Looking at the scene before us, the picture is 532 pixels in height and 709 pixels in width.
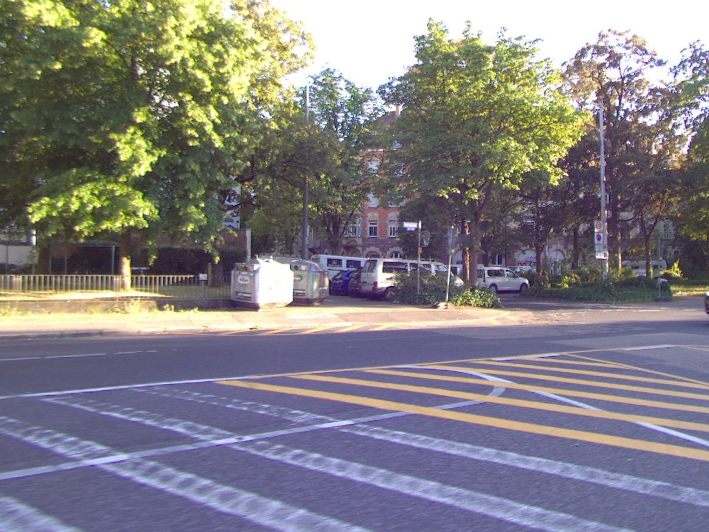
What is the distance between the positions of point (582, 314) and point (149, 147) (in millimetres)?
15178

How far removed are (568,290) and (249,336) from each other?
21.5m

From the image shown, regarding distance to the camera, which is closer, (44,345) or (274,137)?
(44,345)

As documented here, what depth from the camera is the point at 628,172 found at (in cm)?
2596

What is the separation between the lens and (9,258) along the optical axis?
41507mm

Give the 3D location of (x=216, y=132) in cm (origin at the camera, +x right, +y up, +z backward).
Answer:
(-486, 454, -1936)

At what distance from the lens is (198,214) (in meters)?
18.2

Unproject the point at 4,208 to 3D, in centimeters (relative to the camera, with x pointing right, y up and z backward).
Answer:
(-1259, 202, -2042)

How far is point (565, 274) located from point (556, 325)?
19149mm

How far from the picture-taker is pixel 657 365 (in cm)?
763

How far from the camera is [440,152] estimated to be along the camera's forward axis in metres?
21.6

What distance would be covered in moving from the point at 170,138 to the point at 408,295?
10.2 metres

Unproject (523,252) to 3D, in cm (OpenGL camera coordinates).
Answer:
(1964, 149, -6056)

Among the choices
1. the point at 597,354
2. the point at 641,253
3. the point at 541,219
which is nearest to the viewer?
the point at 597,354

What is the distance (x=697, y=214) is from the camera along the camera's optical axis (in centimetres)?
3034

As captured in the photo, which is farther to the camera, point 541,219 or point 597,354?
point 541,219

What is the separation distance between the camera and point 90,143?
57.1 feet

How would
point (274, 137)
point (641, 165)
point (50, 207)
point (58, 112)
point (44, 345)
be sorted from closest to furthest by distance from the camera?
point (44, 345) → point (50, 207) → point (58, 112) → point (274, 137) → point (641, 165)

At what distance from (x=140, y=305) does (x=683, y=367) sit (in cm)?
1503

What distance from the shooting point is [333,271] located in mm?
30599

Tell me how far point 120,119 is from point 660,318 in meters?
17.5

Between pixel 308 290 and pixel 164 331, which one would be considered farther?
pixel 308 290

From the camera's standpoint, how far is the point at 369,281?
23631mm
